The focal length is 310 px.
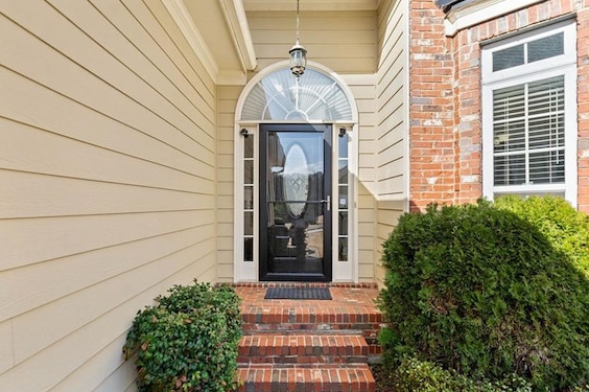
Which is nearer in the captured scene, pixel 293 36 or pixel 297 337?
pixel 297 337

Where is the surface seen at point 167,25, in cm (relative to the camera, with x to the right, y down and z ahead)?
(-103, -137, 255)

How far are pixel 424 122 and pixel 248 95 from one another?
2257mm

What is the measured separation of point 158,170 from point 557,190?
126 inches

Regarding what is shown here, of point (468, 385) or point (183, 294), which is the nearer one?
point (468, 385)

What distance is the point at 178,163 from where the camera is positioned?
2.74 m

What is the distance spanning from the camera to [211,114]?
3.95 metres

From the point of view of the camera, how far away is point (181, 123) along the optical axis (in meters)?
2.84

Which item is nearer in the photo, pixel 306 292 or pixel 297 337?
pixel 297 337

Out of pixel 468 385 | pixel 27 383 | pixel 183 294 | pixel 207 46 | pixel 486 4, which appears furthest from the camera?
pixel 207 46

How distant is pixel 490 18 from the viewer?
9.30 feet

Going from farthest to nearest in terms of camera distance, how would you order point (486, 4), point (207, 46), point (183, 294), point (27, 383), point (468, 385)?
point (207, 46)
point (486, 4)
point (183, 294)
point (468, 385)
point (27, 383)

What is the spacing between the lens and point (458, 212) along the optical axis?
2.39 m

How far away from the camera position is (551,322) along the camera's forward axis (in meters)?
1.98

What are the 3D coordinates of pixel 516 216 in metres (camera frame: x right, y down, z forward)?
(1.60, 0.15, 2.22)

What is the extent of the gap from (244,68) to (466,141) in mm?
2747

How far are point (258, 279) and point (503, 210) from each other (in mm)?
2882

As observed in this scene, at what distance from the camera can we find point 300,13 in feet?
13.5

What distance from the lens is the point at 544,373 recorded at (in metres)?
1.96

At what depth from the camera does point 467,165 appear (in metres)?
2.96

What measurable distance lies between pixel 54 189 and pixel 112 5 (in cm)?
113

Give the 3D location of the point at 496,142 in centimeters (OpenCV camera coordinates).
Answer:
(187, -49, 287)

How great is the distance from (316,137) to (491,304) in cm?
275
